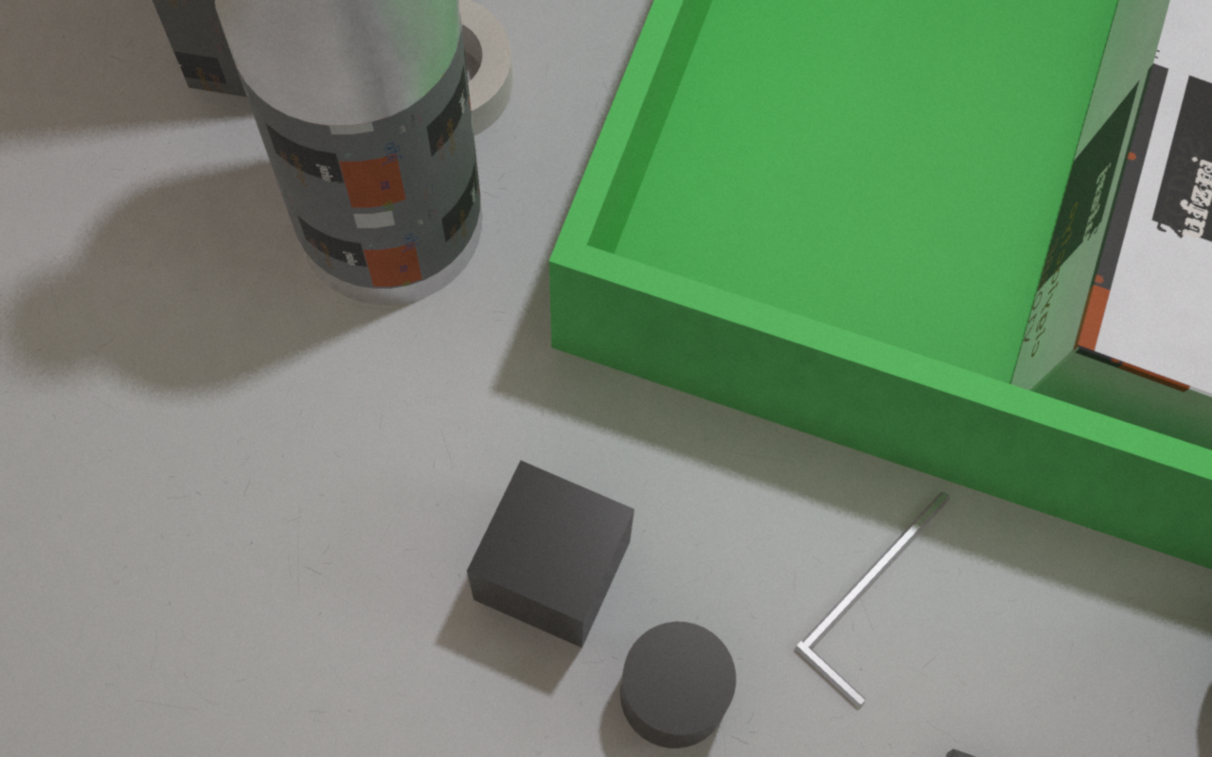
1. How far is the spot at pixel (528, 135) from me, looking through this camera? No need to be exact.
0.63 m, roughly.
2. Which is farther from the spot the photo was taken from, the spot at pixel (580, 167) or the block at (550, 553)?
the spot at pixel (580, 167)
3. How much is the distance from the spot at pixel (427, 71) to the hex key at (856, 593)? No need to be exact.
Close to 0.23 m.
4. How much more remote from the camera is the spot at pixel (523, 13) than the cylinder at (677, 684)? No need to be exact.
0.12 m farther.
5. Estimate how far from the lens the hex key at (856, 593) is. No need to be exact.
About 0.56 m from the camera.
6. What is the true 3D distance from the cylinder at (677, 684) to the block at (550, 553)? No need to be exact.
Just about 0.06 m.
